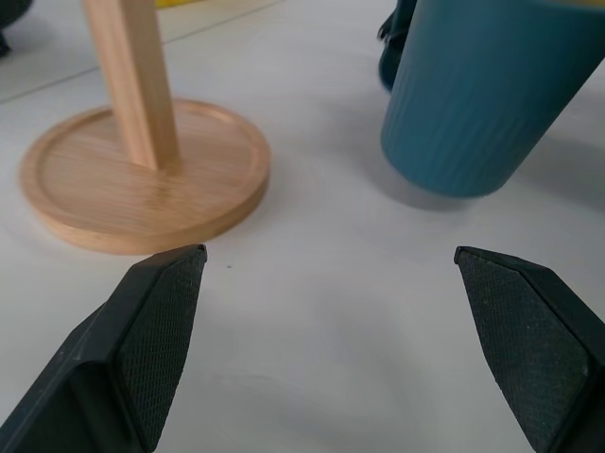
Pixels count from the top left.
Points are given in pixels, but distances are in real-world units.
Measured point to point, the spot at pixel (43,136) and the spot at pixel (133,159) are 57 mm apart.
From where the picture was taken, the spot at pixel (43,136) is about 205 mm away.
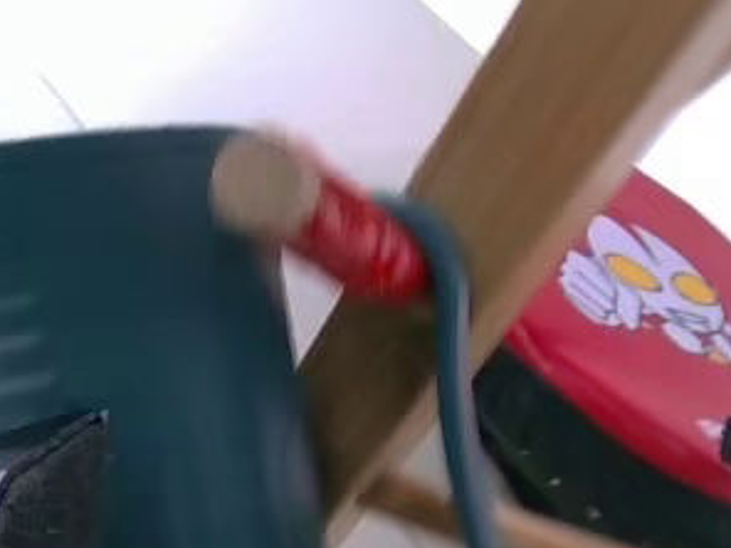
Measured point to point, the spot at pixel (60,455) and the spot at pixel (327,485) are 79 mm apart.
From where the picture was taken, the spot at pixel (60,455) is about 85 mm away.
